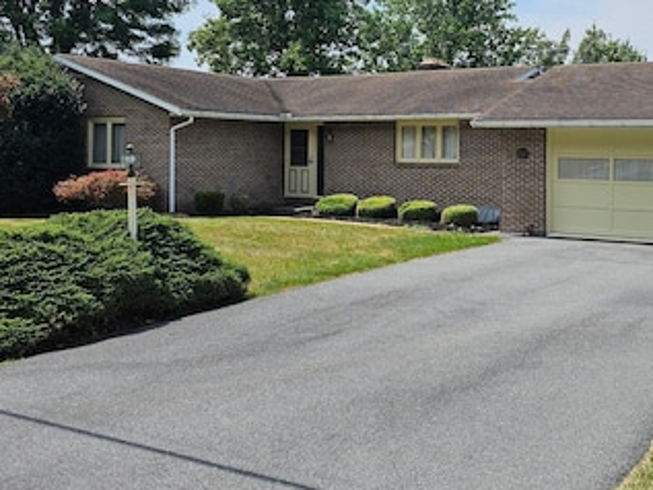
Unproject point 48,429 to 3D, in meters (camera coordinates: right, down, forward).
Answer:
(-1.98, 1.30, 6.20)

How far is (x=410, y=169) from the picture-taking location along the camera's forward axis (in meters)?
21.6

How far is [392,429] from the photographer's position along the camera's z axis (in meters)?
6.03

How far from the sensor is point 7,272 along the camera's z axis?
926cm

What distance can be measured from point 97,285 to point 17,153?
14307 millimetres

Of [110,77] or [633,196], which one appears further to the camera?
[110,77]

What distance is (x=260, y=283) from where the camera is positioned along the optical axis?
12.0 m

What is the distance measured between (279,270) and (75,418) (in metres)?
6.70

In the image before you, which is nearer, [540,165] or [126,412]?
[126,412]

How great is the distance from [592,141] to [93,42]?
30.4 meters

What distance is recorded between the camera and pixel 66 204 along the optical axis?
22321 mm

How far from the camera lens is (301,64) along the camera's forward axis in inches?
1652

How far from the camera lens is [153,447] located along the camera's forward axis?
5.75 metres

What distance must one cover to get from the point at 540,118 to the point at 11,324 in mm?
12353

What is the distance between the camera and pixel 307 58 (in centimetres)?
4280

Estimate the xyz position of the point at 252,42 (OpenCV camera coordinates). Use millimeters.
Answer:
(-3995, -11013, 43825)

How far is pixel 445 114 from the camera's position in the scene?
66.8 feet

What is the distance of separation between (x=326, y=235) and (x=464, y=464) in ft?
39.5

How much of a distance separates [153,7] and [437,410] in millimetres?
38817

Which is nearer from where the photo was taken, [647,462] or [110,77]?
[647,462]

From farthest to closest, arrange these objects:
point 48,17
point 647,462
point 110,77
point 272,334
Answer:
point 48,17, point 110,77, point 272,334, point 647,462

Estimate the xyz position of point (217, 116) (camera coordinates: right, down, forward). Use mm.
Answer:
(-2844, -3405, 21496)

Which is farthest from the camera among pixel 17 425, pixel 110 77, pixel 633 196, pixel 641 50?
pixel 641 50
